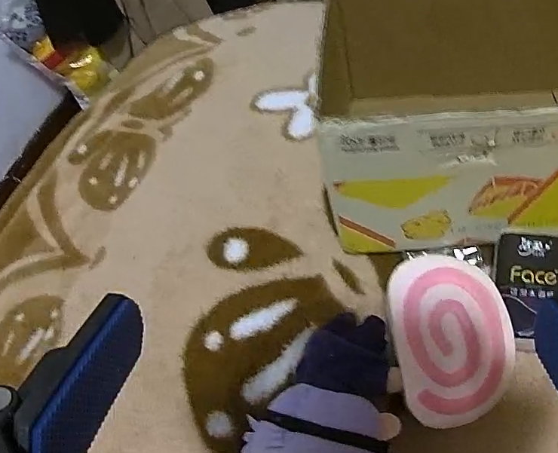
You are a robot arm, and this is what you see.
I'd like the distance from the camera to point column 436, row 436. Roughly is fine.
8 inches, roughly.

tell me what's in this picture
a pink and white swirl item, a purple doll and a dark packet sit by an open box on a tan and brown patterned blanket, with blue gripper fingers at the edges.

Is point column 527, row 306 or the pink swirl plush at column 452, row 344 the nearer one?
Closer: the pink swirl plush at column 452, row 344

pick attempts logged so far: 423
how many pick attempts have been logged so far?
423 pick attempts

Distance of the open cardboard box at column 527, row 155 relative to the purple plush doll at column 323, row 434? Roughly is fine.
Just about 6 inches.

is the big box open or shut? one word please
open

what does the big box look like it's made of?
printed cardboard

